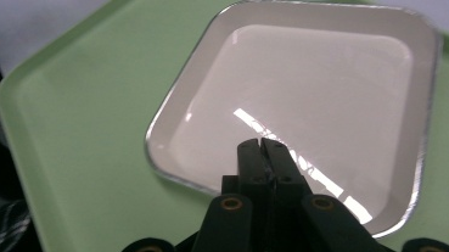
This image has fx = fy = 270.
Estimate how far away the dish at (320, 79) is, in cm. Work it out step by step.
Real size ≈ 16.2 cm
Opposite edges: (183, 69), (425, 132)
Size in the image = √((425 − 183)² + (132 − 69)²) = 250 px
Depth = focal length × real size / size in the image = 270 × 16.2 / 250 = 17.5 cm
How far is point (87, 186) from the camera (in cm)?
18.7
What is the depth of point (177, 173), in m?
0.175
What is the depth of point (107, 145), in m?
0.200
